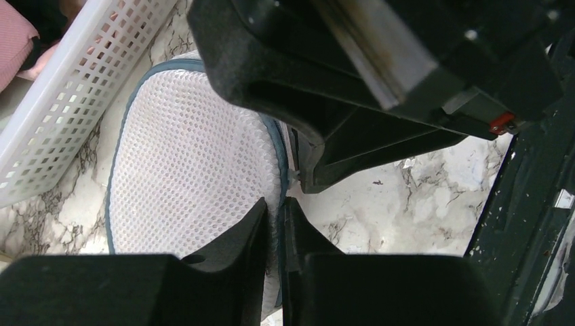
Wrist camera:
**Sideways distance, fingertips to the white basket at 70,94 in metres?**
0.167 m left

**Tell me the along-axis distance from the gripper's tips to the black garment at 54,22. [metres]**
0.189 m

**How far is the black garment at 54,22 laterally from where the fingertips are in metres?**
0.204 m left

**distance from camera to the white basket at 70,94 in metres?**
0.232 m

